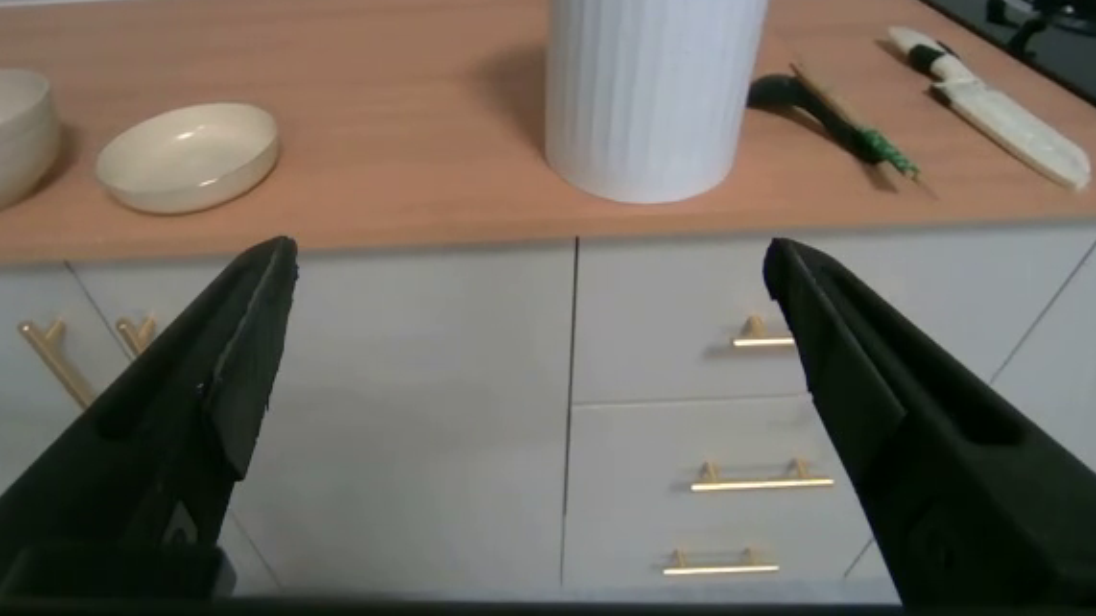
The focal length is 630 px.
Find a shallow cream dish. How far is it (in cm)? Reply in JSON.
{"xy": [190, 154], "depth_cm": 49.8}
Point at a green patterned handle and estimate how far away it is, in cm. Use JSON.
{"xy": [881, 146], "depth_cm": 43.7}
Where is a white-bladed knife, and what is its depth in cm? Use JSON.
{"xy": [987, 102], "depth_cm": 48.9}
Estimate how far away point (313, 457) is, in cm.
64.9
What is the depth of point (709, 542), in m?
0.776
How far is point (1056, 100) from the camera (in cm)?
50.6
